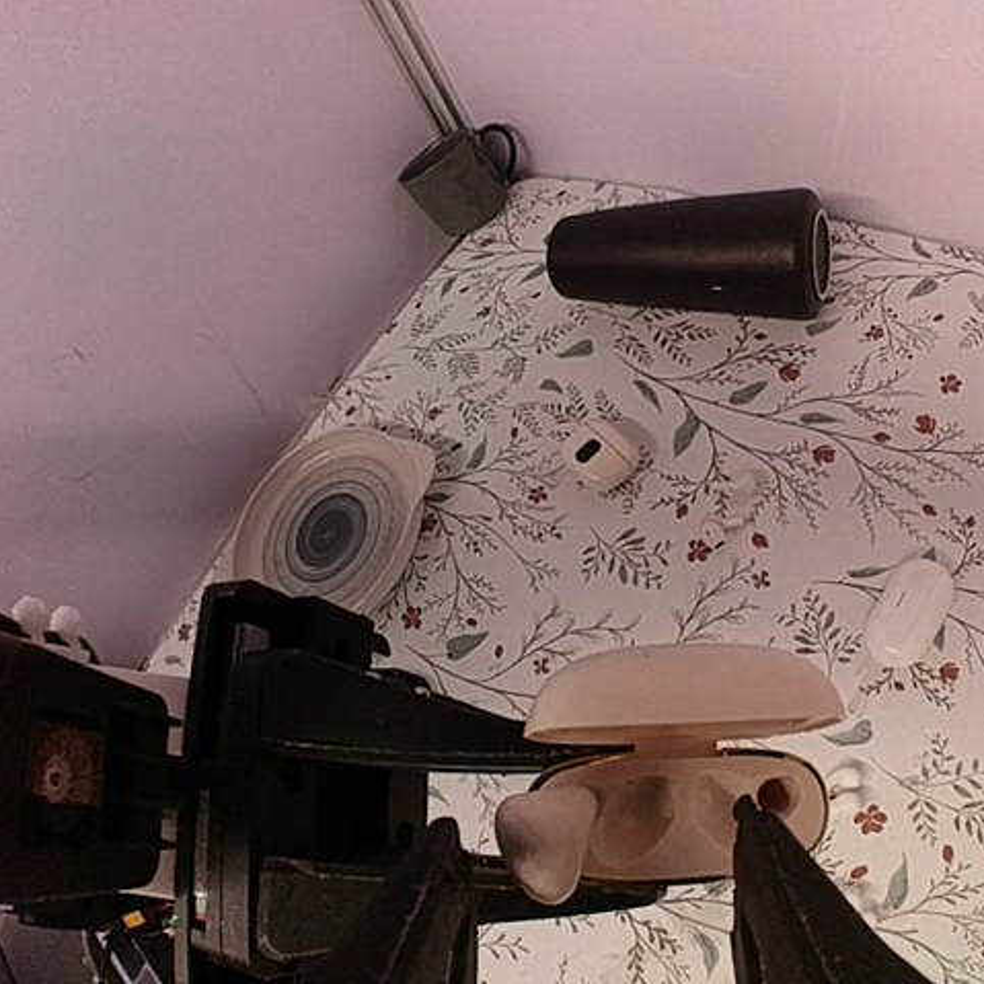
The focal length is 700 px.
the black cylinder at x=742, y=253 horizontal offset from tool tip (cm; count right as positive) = 10.4
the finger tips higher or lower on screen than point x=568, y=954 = higher
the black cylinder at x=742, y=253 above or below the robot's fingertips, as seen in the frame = above
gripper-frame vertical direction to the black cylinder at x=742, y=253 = up
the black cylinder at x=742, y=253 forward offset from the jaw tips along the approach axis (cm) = 41.9
